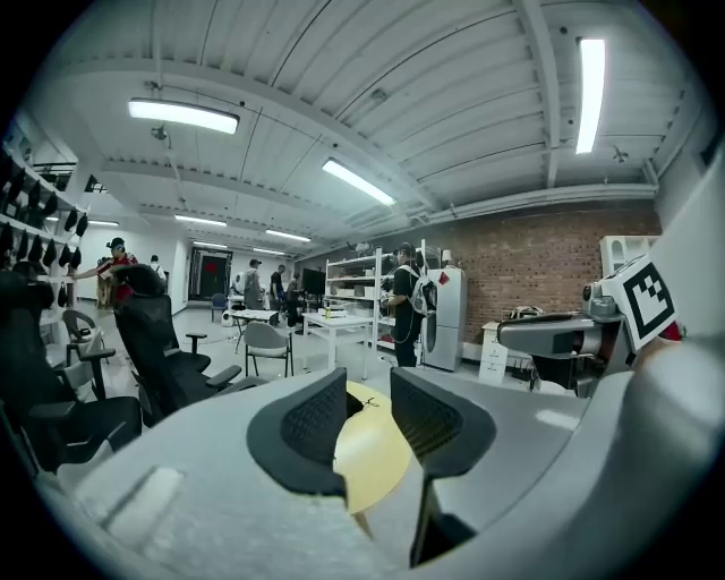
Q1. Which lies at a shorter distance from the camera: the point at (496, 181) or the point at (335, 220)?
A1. The point at (496, 181)

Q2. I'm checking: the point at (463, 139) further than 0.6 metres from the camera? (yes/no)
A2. Yes

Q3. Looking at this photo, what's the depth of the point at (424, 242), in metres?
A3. 2.60 metres

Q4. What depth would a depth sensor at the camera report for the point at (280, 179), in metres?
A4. 2.38 metres

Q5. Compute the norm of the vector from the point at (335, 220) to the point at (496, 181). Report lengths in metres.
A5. 3.09 metres

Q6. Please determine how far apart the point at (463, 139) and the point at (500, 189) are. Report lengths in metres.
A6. 1.24 metres

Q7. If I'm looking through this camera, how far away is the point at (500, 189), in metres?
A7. 2.10 metres

